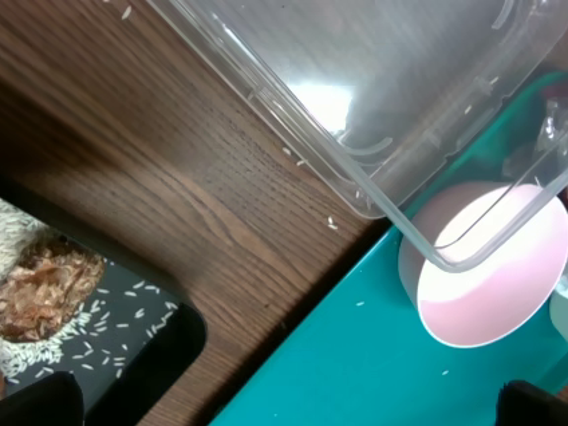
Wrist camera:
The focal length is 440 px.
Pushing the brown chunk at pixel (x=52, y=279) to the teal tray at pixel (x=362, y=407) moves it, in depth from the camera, farther
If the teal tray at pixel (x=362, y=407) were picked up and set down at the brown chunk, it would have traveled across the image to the left.
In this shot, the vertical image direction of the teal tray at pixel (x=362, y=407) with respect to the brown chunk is down.
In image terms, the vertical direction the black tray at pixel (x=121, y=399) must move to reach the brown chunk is up.
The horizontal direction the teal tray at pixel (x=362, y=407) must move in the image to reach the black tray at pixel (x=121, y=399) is left.
